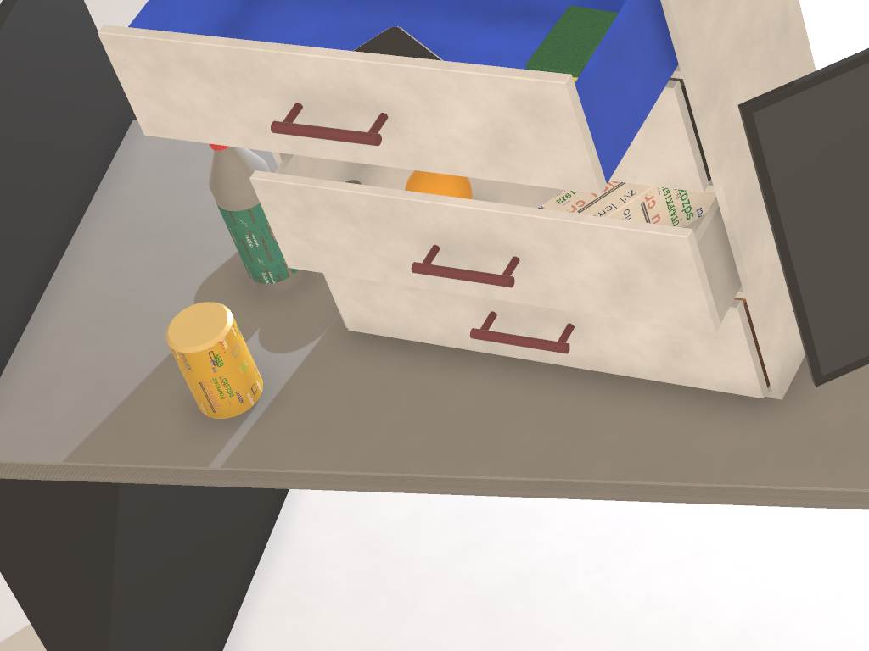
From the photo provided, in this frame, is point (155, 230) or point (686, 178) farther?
point (155, 230)

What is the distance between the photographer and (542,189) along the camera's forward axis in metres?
2.883

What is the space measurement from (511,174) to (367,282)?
0.517 meters

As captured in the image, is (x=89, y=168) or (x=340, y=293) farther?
(x=89, y=168)

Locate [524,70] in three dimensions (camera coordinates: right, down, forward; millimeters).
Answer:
(75, -214, 2364)

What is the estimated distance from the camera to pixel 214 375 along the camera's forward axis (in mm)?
2949

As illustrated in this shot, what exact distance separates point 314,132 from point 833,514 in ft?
4.191

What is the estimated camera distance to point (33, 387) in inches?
122.91

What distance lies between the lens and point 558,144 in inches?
94.44

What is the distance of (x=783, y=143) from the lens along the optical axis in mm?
2493

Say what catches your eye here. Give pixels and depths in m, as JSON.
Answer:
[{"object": "bottle", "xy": [249, 219], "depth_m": 3.046}]

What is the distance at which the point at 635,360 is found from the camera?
111.64 inches

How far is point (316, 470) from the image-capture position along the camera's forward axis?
9.530ft

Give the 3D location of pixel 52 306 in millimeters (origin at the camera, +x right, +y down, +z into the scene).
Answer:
(-435, -22, 3214)

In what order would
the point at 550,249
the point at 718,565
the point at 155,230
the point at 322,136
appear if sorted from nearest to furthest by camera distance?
the point at 322,136 < the point at 550,249 < the point at 155,230 < the point at 718,565

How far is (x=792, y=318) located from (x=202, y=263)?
74.2cm

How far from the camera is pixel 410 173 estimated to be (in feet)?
9.715

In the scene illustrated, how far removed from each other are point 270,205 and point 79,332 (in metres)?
0.420
